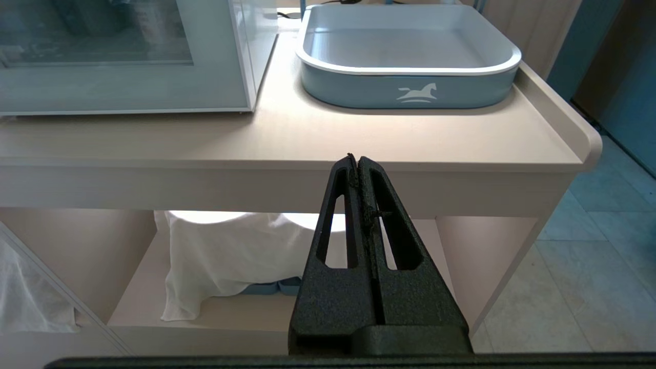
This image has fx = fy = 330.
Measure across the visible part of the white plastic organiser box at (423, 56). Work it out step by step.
Real size ≈ 32.7 cm
Edges: (299, 56), (520, 56)
Apparent size = 520 - 299 = 221 px
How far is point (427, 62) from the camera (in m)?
0.614
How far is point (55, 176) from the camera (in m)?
0.429
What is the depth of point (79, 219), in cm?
66.8
